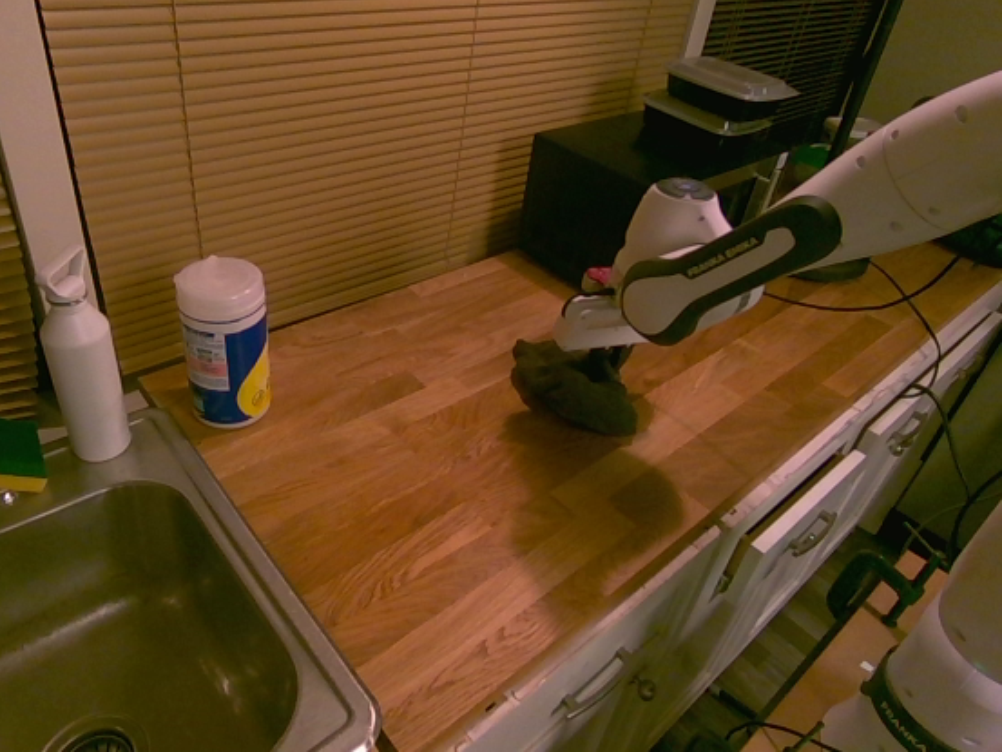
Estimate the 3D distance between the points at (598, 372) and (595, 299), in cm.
14.8
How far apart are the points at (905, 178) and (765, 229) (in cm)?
11.3
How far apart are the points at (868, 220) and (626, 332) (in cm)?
39.0
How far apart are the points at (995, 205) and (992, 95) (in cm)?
8.8
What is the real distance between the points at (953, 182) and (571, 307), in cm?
44.2
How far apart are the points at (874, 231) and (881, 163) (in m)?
0.057
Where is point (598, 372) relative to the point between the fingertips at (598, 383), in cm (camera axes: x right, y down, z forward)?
-0.9, -1.9, -3.7
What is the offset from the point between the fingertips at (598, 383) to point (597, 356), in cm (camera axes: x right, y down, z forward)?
-1.3, -4.3, -4.4
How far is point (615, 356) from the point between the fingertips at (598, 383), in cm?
6.4
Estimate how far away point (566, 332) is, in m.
0.953
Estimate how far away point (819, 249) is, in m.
0.638
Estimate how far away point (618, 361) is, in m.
1.036
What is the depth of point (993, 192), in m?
0.560
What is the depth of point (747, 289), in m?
0.696
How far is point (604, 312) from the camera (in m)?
0.940
